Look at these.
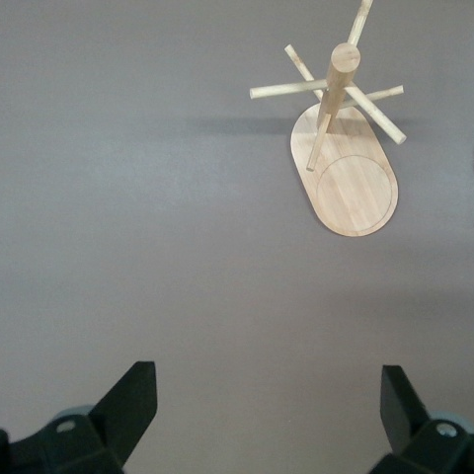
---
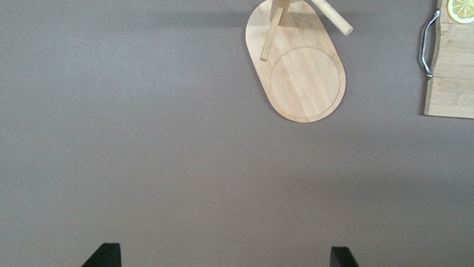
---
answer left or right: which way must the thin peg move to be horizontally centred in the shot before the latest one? Left
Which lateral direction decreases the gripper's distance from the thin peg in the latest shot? Right
